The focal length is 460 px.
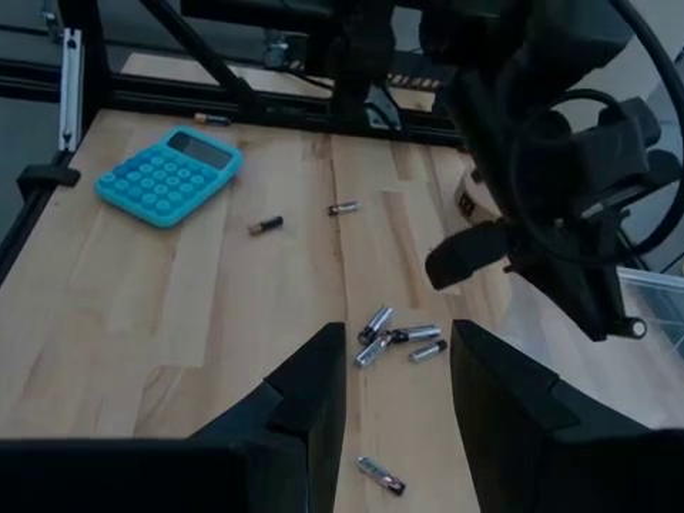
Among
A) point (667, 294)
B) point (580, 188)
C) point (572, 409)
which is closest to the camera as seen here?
point (572, 409)

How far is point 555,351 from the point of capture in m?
0.499

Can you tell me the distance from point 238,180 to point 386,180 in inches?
8.09

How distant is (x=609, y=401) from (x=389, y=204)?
339 mm

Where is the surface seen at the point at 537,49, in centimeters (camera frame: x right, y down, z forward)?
(11.3, -12.0, 26.7)

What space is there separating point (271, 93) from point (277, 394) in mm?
721

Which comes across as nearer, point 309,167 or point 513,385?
point 513,385

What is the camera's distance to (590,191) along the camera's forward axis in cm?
27.3

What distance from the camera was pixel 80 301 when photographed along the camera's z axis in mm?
438

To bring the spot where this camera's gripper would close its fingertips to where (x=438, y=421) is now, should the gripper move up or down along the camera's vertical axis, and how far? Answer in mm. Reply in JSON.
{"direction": "down", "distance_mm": 130}

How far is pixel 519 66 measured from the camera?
0.934 ft

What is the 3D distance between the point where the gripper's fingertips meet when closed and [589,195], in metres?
0.229

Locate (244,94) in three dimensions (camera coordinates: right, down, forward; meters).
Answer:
(-0.142, -0.236, 0.680)

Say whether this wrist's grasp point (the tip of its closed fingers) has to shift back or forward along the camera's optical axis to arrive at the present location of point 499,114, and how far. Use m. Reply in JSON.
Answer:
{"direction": "forward", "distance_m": 0.207}

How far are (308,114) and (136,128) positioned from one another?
0.246 m

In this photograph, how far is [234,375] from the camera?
1.358 ft

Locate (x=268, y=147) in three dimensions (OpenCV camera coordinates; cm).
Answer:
(-10.4, -15.5, 66.4)

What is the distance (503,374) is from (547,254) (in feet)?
0.828

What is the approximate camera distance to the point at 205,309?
1.498ft

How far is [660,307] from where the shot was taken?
1.320 feet

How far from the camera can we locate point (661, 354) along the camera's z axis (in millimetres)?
522

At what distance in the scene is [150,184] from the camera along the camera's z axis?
0.530 metres

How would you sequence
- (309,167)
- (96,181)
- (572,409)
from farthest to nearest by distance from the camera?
(309,167), (96,181), (572,409)

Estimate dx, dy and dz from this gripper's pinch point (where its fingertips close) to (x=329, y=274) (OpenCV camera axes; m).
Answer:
(-0.025, 0.001, 0.408)

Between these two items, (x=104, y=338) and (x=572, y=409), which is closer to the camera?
(x=572, y=409)

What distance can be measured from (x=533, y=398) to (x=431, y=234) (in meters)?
0.539

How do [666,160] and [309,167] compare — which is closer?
[666,160]
